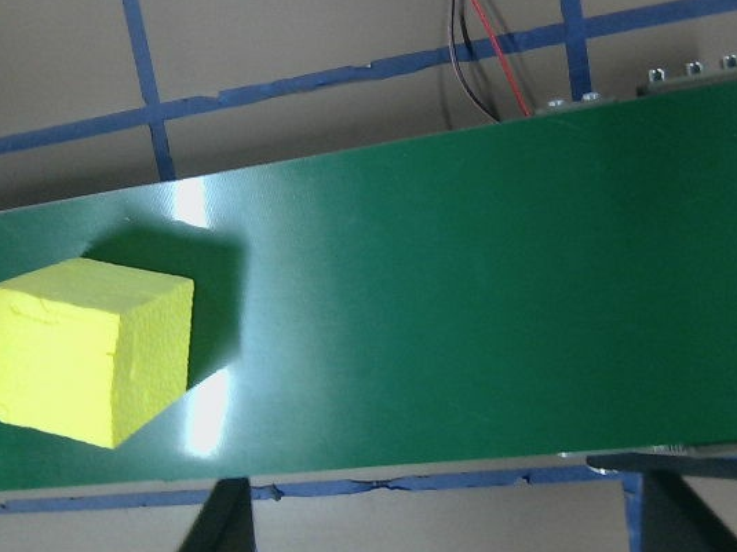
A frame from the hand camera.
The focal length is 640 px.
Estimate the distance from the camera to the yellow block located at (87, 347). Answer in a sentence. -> I'd estimate 25.8 centimeters.
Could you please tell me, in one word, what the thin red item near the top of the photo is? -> Wire
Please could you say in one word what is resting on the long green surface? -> Block
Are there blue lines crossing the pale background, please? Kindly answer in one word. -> Yes
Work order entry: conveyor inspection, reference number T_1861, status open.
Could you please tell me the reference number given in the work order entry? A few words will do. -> T_1861
